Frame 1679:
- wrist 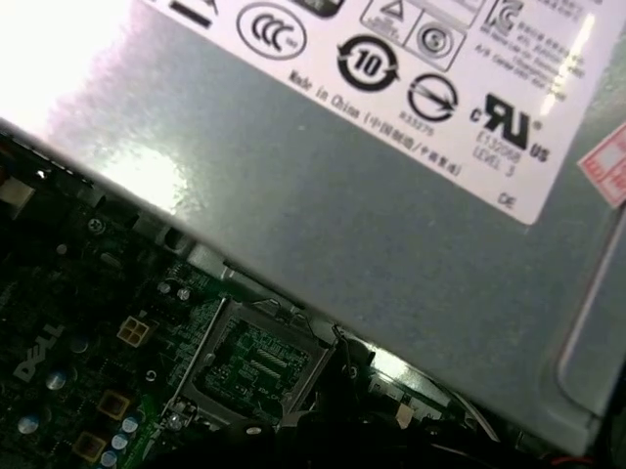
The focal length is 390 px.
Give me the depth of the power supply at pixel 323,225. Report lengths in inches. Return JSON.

{"estimate_in": 1.6}

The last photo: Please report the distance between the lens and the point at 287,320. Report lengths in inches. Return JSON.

{"estimate_in": 6.9}

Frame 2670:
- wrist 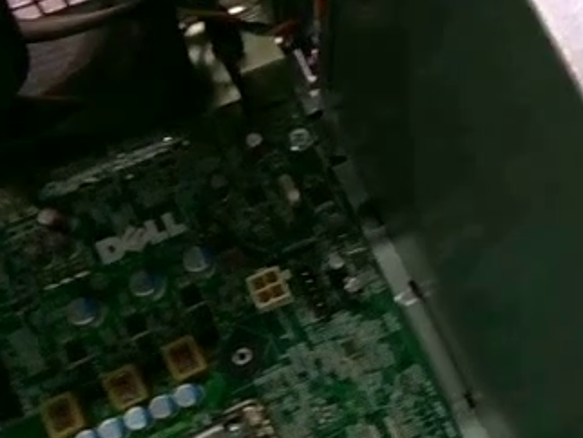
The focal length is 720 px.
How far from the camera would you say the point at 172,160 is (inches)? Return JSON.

{"estimate_in": 8.9}

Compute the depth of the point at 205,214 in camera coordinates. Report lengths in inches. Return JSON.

{"estimate_in": 8.8}

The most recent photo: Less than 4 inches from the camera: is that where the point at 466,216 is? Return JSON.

{"estimate": false}

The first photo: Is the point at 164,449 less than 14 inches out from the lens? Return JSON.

{"estimate": true}

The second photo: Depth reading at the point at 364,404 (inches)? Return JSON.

{"estimate_in": 8.2}

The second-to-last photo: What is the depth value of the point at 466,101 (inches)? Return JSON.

{"estimate_in": 1.7}

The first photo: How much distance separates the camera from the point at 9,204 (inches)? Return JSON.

{"estimate_in": 5.7}

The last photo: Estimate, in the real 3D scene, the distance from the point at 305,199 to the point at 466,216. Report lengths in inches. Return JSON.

{"estimate_in": 3.3}

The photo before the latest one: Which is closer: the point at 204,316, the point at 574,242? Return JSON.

{"estimate": "point at 574,242"}

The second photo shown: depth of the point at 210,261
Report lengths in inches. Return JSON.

{"estimate_in": 8.5}

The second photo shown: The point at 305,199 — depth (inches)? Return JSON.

{"estimate_in": 8.8}

